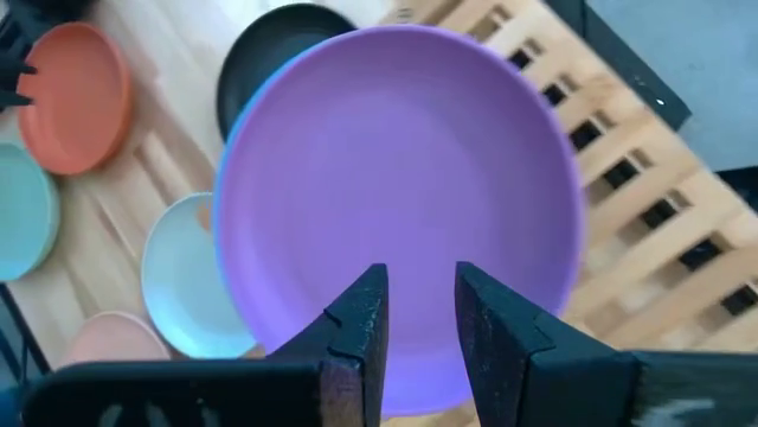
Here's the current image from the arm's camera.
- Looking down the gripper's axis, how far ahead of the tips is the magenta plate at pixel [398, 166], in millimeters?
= 126
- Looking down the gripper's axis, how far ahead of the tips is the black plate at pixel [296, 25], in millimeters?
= 373
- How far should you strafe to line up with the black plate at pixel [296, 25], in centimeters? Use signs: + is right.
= -11.0
